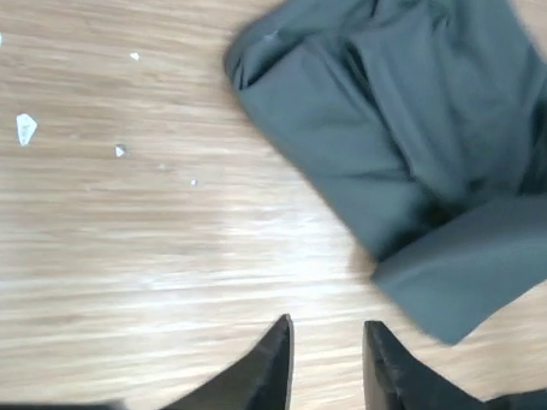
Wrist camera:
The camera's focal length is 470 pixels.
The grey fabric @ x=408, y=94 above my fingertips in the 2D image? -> Yes.
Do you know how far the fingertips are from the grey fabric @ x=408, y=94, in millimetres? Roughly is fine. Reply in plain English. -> From the fingertips, the distance to the grey fabric @ x=408, y=94 comes to 229 millimeters.
